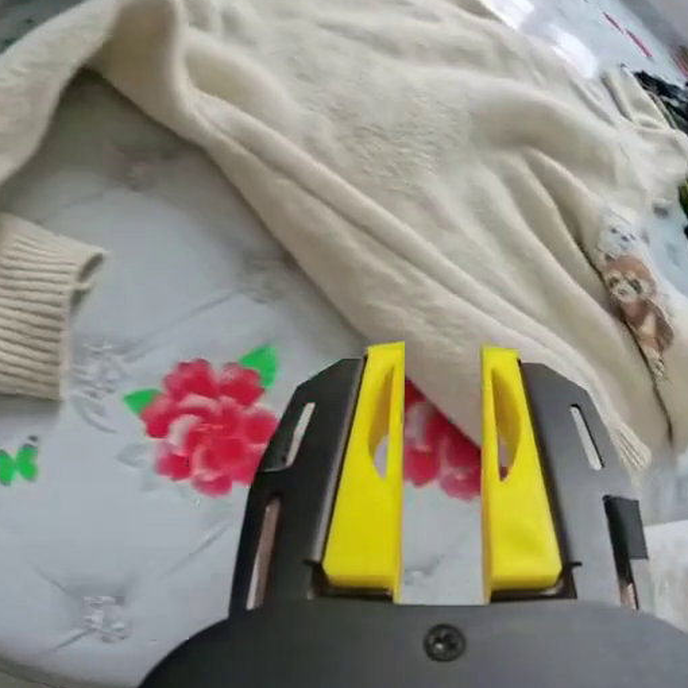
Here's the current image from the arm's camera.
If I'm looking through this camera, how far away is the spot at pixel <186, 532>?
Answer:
22.4 cm
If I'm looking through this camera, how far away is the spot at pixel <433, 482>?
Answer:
27.5 cm
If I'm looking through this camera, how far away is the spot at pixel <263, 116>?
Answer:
28.0 cm
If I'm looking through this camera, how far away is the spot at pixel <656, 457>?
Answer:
34.2 cm
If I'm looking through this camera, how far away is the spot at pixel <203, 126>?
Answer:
26.2 cm
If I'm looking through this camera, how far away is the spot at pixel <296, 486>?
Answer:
8.0 cm
